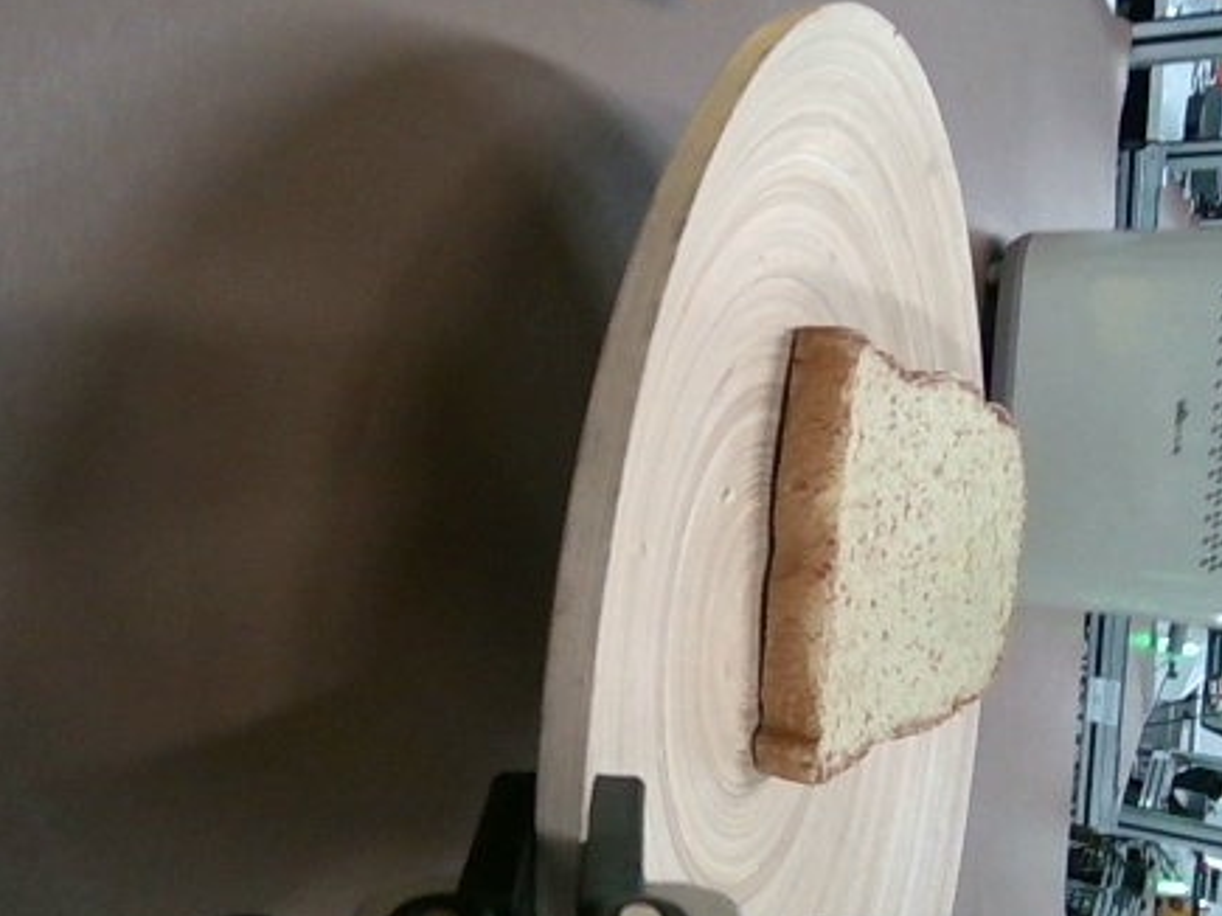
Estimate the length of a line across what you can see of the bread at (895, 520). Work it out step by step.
Actual span ≈ 9.7 cm
Edge pixels: (876, 746), (909, 371)
Span in the image = sqrt((909 - 876)^2 + (746 - 371)^2) = 376 px
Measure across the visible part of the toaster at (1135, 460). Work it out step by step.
Actual span ≈ 23.5 cm
Edge pixels: (1118, 613), (1161, 233)
Span in the image = sqrt((1161 - 1118)^2 + (613 - 233)^2) = 382 px
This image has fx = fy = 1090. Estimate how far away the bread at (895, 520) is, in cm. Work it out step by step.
Distance from the camera = focal length * actual span / span in the image = 1090 * 9.7 / 376 = 28.1 cm
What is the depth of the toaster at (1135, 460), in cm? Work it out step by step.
Distance from the camera = focal length * actual span / span in the image = 1090 * 23.5 / 382 = 67.1 cm
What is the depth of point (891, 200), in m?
0.291
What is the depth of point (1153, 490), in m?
0.656
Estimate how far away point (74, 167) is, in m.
0.161
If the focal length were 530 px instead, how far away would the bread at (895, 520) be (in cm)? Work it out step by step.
Distance from the camera = focal length * actual span / span in the image = 530 * 9.7 / 376 = 13.7 cm
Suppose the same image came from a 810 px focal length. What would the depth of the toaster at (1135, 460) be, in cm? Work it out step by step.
Distance from the camera = focal length * actual span / span in the image = 810 * 23.5 / 382 = 49.8 cm
